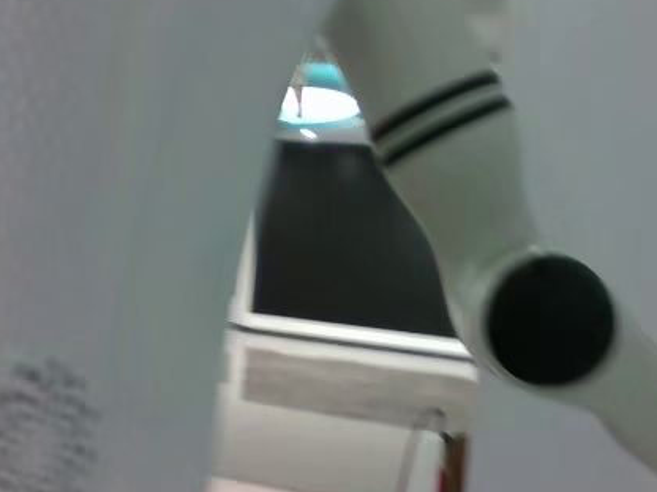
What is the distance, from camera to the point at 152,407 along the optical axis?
26.9cm

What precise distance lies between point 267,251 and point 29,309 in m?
3.02

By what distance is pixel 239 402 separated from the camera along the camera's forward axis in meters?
2.82

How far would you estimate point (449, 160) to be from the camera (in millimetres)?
415

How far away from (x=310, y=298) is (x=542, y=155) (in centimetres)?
246.5

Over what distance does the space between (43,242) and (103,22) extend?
5.4 cm

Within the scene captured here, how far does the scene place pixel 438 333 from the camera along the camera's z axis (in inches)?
121.64

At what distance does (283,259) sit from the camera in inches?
126.70

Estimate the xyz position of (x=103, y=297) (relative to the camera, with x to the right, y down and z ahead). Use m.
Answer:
(-0.056, 0.013, 0.243)

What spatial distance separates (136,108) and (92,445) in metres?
0.09

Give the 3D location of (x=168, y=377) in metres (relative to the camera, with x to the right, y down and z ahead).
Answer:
(-0.045, 0.037, 0.276)

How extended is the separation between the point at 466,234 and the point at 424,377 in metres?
2.56

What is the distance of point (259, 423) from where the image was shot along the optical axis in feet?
8.91

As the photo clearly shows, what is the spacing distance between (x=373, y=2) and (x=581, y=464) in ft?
1.54

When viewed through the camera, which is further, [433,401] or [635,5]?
[433,401]

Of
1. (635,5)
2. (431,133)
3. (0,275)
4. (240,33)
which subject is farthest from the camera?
(635,5)

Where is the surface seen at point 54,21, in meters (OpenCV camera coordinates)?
(-0.059, -0.049, 0.215)

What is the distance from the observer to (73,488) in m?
0.24

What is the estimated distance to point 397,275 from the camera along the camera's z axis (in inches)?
123.74

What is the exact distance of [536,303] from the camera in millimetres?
412

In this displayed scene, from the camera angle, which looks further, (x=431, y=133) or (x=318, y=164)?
(x=318, y=164)

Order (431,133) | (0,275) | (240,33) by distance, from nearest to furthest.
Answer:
(0,275), (240,33), (431,133)

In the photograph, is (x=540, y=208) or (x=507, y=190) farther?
(x=540, y=208)
